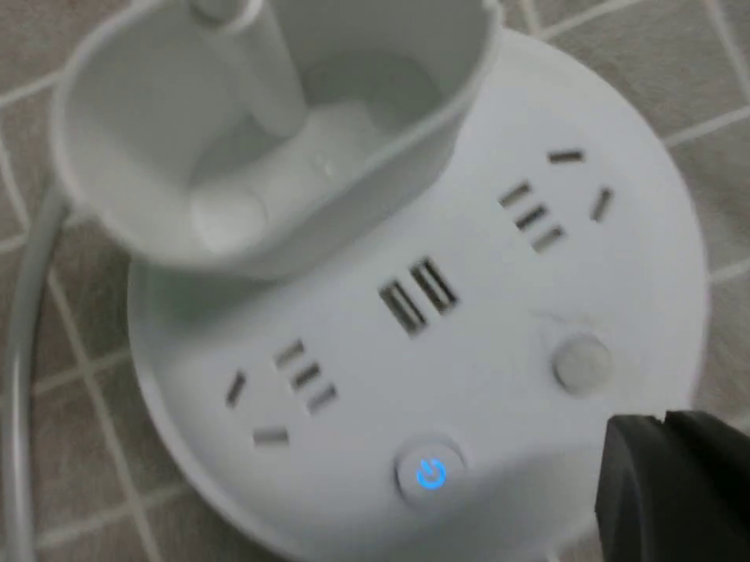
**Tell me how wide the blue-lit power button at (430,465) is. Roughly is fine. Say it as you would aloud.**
Fifteen millimetres.

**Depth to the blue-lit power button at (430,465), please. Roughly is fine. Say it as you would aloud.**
One hundred fifty-five millimetres.

